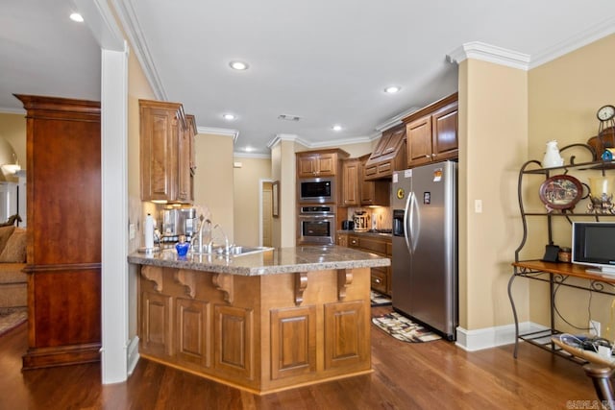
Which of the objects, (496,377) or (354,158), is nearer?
(496,377)

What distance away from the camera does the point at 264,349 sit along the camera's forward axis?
6.98 ft

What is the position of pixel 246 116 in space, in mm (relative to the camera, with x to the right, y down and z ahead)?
(-938, -1359, 4809)

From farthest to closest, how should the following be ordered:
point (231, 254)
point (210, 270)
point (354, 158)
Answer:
point (354, 158)
point (231, 254)
point (210, 270)

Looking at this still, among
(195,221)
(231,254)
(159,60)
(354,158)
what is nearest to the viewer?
(231,254)

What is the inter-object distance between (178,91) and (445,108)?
3.09 metres

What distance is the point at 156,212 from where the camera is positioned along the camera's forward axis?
3697 mm

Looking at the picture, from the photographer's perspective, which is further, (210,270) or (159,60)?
(159,60)

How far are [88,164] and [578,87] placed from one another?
13.9ft

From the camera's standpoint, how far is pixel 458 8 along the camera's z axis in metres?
2.26

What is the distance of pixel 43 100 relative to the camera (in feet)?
8.25

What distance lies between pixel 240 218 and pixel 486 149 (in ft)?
19.1

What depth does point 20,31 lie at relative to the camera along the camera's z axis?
8.45 feet

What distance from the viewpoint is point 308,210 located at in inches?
233

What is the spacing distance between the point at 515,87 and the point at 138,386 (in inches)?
163

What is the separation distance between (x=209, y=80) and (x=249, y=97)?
0.64 m

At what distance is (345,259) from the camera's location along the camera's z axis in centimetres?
221

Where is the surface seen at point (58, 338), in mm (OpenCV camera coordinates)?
(-2040, 1093, 2559)

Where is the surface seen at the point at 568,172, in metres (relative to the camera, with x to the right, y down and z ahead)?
(2.32, -0.29, 2.79)

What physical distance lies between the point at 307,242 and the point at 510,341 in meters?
3.54

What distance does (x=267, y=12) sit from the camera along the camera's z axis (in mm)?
2322

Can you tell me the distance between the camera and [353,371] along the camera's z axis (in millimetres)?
2354

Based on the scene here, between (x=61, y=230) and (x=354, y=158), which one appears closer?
(x=61, y=230)
